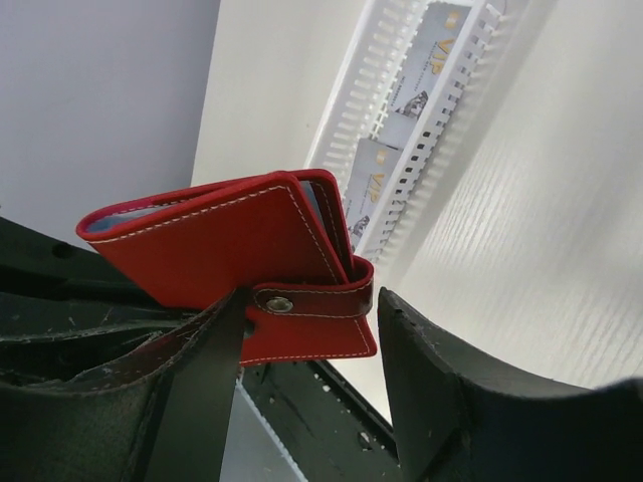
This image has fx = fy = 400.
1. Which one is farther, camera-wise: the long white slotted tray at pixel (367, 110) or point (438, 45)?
That's the long white slotted tray at pixel (367, 110).
